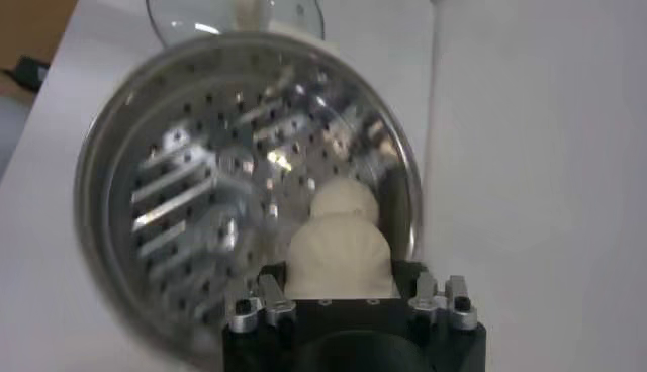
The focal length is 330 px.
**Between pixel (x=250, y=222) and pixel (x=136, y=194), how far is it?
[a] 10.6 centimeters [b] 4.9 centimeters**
a

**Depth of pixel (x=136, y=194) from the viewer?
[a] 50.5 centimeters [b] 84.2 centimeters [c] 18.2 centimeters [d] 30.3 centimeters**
d

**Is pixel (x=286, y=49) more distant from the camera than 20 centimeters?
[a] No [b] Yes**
b

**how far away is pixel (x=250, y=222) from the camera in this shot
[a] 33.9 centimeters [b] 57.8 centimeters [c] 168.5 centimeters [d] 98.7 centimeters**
a

